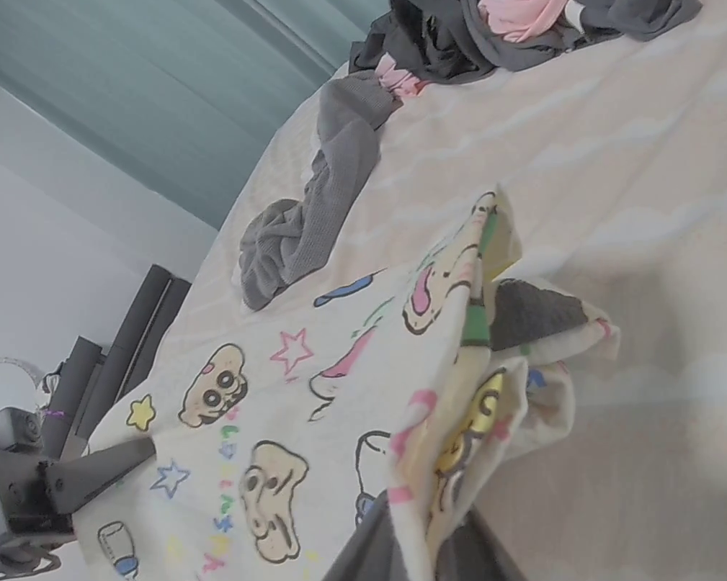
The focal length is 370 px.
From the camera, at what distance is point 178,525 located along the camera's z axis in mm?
153

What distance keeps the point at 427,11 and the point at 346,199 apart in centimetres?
21.3

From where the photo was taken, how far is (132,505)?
0.551 feet

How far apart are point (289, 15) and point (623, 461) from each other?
1680 millimetres

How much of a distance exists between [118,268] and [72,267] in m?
0.302

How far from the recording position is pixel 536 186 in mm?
211

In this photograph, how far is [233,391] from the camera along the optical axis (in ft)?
0.602

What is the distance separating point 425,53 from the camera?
1.276ft

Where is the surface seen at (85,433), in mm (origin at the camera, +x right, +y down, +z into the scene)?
(-1650, 815, 1860)

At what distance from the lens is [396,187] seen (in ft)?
1.182

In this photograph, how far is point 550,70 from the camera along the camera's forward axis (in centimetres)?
26.1

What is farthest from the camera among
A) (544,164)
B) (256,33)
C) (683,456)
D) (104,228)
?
(104,228)

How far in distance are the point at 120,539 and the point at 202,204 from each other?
257.5 centimetres

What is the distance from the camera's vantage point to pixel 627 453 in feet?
0.354

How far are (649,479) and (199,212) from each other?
2.785m

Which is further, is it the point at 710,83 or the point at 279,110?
the point at 279,110

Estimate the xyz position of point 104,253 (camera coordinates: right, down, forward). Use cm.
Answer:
(-170.2, -23.7, 220.6)

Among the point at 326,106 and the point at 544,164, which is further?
the point at 326,106

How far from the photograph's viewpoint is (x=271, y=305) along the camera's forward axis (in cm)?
45.6

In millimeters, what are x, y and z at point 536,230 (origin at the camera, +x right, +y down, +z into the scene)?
(97, -35, 196)

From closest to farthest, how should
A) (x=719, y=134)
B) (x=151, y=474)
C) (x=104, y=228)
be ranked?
(x=719, y=134) → (x=151, y=474) → (x=104, y=228)

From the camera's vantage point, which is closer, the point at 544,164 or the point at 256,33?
the point at 544,164

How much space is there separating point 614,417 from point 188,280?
8.831ft
